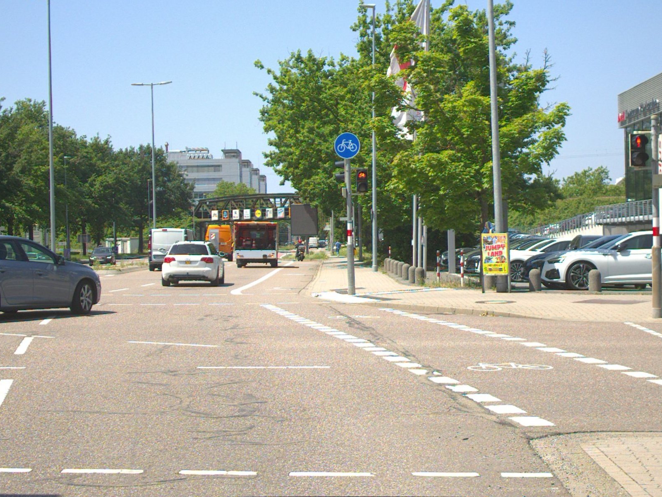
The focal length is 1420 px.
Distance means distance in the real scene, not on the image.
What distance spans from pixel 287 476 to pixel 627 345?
9.79 m

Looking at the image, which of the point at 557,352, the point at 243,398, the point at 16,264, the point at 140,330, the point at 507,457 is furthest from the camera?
the point at 16,264

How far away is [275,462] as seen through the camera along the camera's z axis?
9.08 metres

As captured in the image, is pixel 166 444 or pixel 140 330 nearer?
pixel 166 444

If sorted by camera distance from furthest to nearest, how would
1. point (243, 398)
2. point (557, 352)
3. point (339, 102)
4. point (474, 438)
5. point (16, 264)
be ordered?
point (339, 102), point (16, 264), point (557, 352), point (243, 398), point (474, 438)

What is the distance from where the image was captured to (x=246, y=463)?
29.7 feet

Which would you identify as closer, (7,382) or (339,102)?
(7,382)

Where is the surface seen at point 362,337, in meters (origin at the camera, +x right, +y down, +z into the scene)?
(0.42, 1.18, 18.93)

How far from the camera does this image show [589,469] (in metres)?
8.86

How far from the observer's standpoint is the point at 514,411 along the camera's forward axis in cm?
1150

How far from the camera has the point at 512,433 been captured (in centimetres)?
1027

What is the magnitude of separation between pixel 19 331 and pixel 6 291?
258 cm

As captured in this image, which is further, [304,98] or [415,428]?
[304,98]

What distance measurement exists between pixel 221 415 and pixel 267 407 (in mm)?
599

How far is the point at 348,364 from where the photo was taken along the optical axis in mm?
15330

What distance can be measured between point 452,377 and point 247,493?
612 centimetres

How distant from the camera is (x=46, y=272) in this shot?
2429 cm

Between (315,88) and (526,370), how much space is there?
51976 mm

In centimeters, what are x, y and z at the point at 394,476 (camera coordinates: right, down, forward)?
(39, 137, 862)

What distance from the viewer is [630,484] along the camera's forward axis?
8342 millimetres

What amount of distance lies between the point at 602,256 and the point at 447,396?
811 inches

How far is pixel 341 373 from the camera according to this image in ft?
47.2

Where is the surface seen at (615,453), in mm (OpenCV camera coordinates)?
(1895, 1359, 9454)
